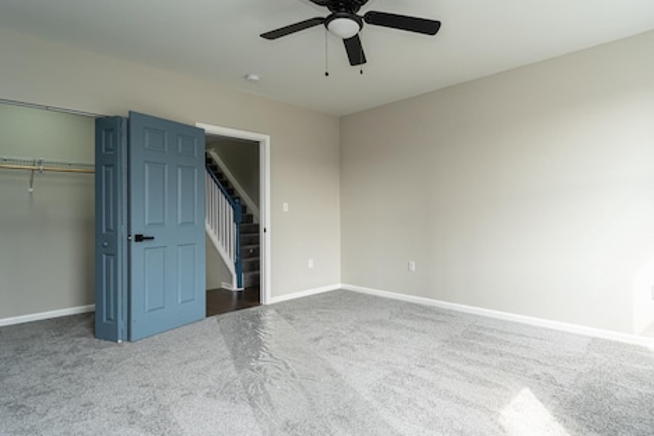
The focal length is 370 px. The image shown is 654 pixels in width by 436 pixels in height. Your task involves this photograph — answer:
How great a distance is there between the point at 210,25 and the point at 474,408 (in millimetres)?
3334

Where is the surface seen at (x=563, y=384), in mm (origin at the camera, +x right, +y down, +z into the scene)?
(1589, 1114, 2295)

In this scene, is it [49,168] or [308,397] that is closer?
[308,397]

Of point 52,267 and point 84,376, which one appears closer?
point 84,376

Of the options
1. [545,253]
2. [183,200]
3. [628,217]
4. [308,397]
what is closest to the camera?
[308,397]

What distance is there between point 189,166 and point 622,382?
13.7ft

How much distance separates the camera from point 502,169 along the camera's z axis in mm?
3718

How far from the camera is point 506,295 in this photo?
3.71 m

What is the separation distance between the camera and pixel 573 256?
10.5ft

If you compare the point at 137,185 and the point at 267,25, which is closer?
the point at 267,25

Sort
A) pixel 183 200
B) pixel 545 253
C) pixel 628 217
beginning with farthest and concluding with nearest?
pixel 183 200 → pixel 545 253 → pixel 628 217

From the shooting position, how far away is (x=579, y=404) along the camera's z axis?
2063 mm

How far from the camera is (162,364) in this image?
120 inches

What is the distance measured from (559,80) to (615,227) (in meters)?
1.47

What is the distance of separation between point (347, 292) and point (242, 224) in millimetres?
2119

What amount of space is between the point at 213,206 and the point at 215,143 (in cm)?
175

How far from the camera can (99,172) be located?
3.76 meters

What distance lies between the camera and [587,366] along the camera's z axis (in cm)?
252

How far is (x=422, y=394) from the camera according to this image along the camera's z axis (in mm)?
2311

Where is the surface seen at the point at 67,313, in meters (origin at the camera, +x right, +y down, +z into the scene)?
(-2.90, 1.09, 4.68)

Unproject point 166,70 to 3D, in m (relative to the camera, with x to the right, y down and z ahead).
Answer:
(-1.63, -1.55, 4.09)

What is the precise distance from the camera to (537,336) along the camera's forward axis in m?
3.17

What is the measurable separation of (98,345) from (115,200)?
1272 mm
